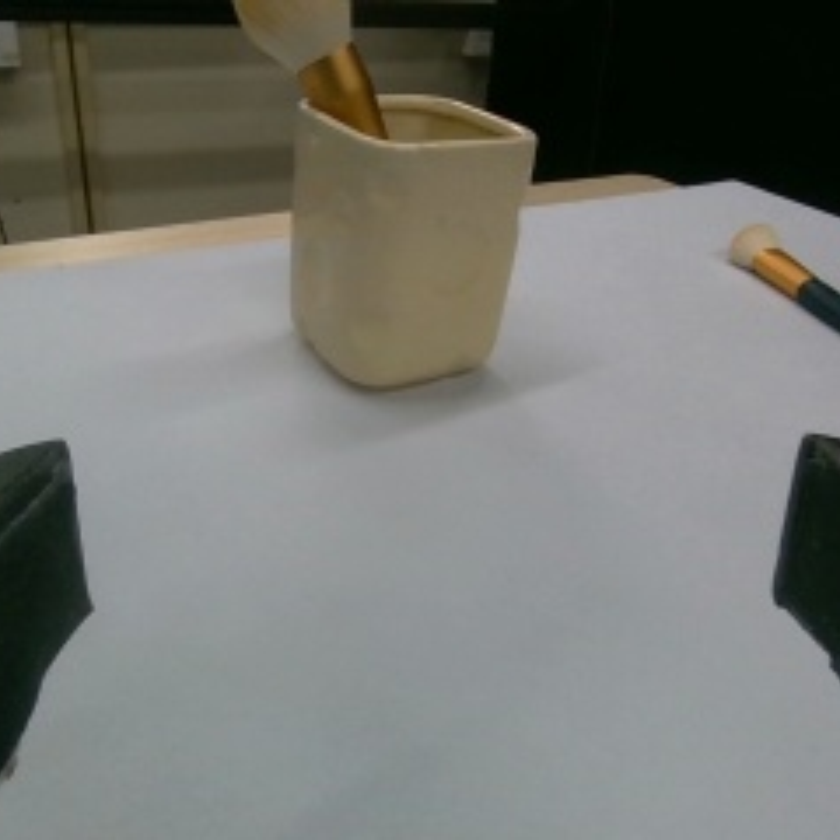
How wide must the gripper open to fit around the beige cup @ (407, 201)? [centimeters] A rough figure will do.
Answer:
about 10 cm
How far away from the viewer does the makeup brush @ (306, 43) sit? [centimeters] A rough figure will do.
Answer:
about 29 cm
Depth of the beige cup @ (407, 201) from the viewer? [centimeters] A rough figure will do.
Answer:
about 28 cm
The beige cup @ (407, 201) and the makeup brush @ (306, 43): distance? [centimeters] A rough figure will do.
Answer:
about 8 cm
